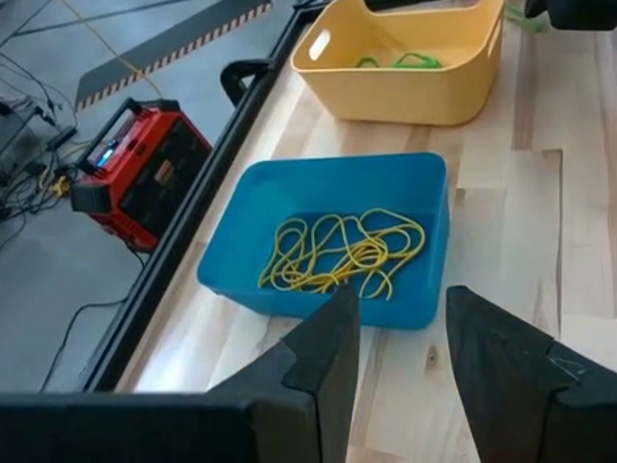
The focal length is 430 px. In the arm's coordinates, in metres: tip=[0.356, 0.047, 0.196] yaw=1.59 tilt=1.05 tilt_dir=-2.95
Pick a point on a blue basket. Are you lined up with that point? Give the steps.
Blue basket: pixel (289, 187)
Going straight down, the gripper lands at: (481, 459)
Error right in the picture ~ -0.134 m
Error up in the picture ~ 0.227 m
Picture right, in the arm's axes = (cos(yaw), sin(yaw)) = (cos(1.59), sin(1.59)) = (-0.019, 1.000)
Picture up, in the arm's axes = (-sin(yaw), cos(yaw)) = (-1.000, -0.019)
Move = error right * picture right + error up * picture up = -0.134 * (-0.019, 1.000) + 0.227 * (-1.000, -0.019) = (-0.224, -0.138) m
Goal = tip + move = (0.356, 0.047) + (-0.224, -0.138) = (0.132, -0.091) m
Distance to move = sqrt((-0.224)**2 + (-0.138)**2) = 0.263 m
Lined up (within 0.02 m)? 0.263 >= 0.02, so no
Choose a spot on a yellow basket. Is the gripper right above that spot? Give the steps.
Yellow basket: pixel (382, 94)
Going straight down, the gripper lands at: (481, 459)
Error right in the picture ~ -0.036 m
Error up in the picture ~ 0.305 m
Picture right, in the arm's axes = (cos(yaw), sin(yaw)) = (cos(1.59), sin(1.59)) = (-0.019, 1.000)
Picture up, in the arm's axes = (-sin(yaw), cos(yaw)) = (-1.000, -0.019)
Move = error right * picture right + error up * picture up = -0.036 * (-0.019, 1.000) + 0.305 * (-1.000, -0.019) = (-0.304, -0.042) m
Goal = tip + move = (0.356, 0.047) + (-0.304, -0.042) = (0.052, 0.005) m
Distance to move = sqrt((-0.304)**2 + (-0.042)**2) = 0.307 m
Lined up (within 0.02 m)? 0.307 >= 0.02, so no
